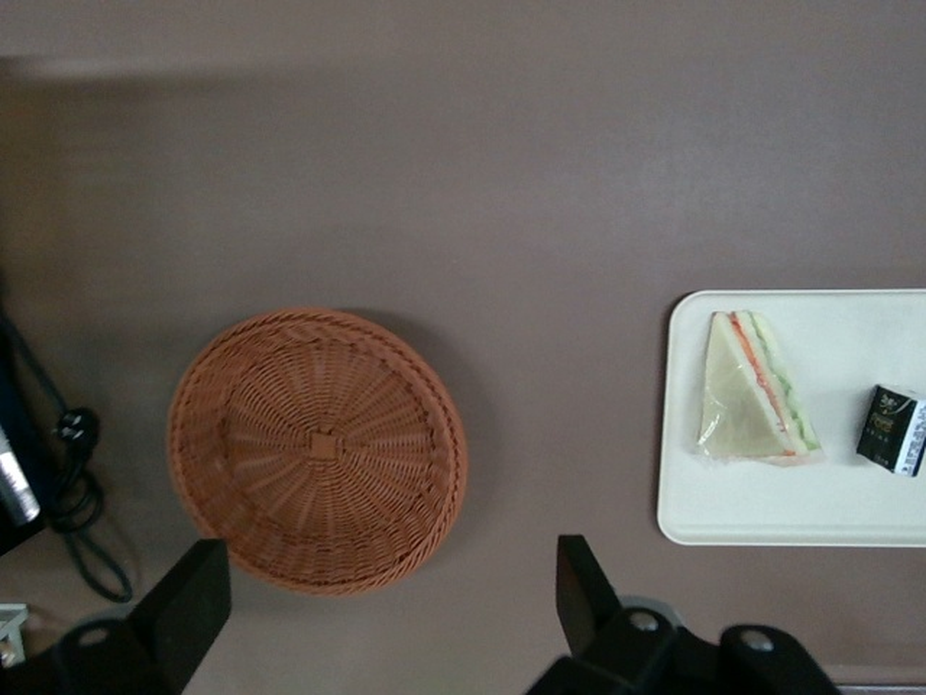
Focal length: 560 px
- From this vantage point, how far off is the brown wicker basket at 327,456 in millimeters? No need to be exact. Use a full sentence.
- The photo places the brown wicker basket at 327,456 at a depth of 582 mm.
